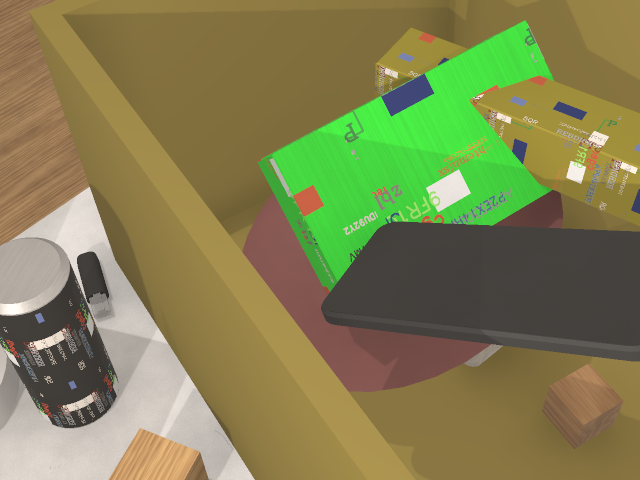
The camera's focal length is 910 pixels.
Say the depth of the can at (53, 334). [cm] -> The can at (53, 334) sits about 49.9 cm away.
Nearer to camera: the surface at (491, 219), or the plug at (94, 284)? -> the surface at (491, 219)
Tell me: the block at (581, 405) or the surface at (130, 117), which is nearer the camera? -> The surface at (130, 117) is closer.
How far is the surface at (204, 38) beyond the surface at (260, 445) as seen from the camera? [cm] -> About 8.1 cm further away.
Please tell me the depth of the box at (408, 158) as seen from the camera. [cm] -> Roughly 48.9 cm.
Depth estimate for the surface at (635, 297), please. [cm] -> 37.3 cm from the camera.
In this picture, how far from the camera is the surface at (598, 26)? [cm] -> Depth: 53.6 cm.
